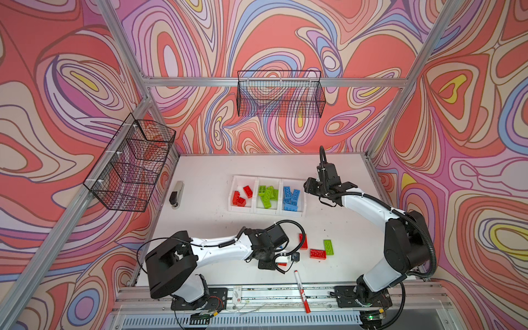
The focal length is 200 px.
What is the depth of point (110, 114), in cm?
73.5
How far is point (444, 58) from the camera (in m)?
0.76
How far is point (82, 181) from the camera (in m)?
0.59
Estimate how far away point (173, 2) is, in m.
0.73
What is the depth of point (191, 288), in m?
0.57
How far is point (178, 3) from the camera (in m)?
0.73
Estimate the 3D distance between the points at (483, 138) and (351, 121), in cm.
56.8
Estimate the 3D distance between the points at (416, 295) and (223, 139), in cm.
115.4
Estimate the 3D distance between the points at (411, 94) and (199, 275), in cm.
117.5
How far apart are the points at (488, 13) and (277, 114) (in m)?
0.80
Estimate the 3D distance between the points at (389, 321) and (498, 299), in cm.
30.9
